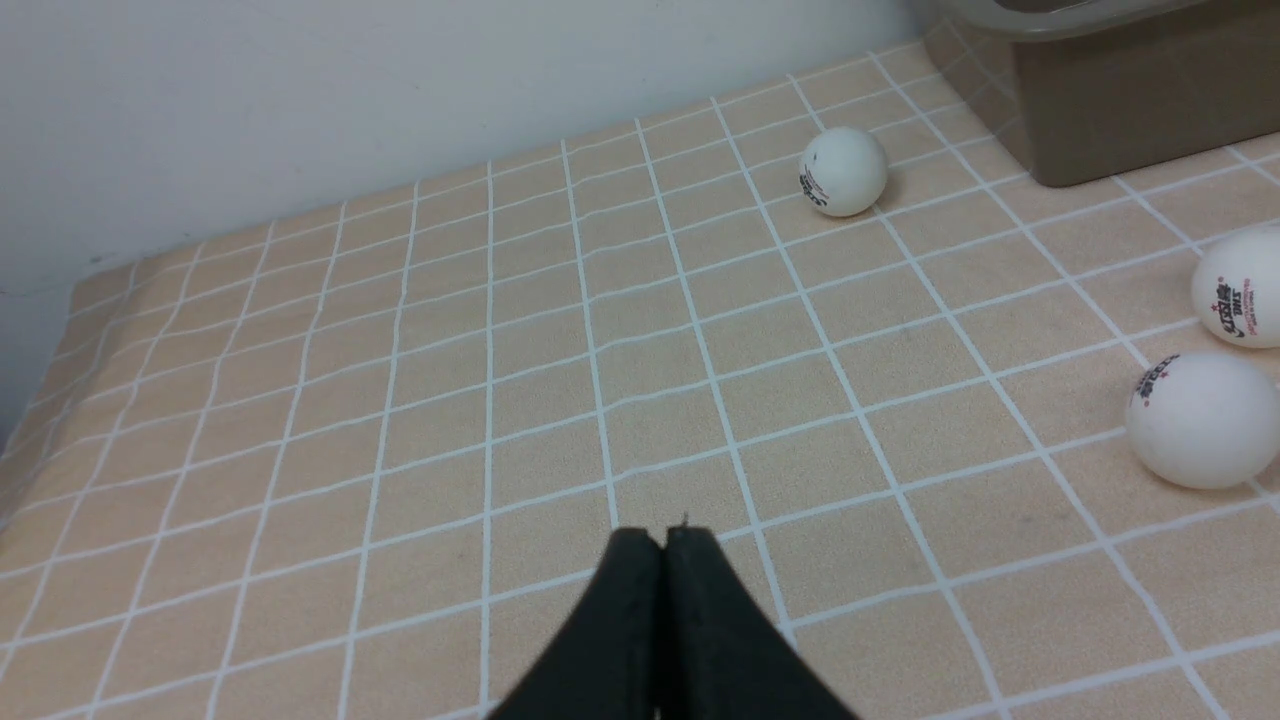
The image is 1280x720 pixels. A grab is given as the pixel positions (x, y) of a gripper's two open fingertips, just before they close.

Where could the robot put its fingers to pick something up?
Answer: [[790, 214], [904, 179]]

